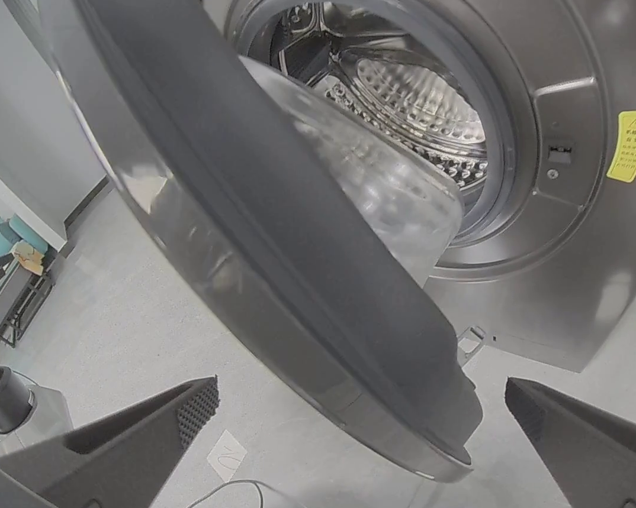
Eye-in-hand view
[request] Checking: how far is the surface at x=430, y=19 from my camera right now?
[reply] 15.1 cm.
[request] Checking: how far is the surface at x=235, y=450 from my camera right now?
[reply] 65.8 cm.
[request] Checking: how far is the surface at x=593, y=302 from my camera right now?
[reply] 24.8 cm.
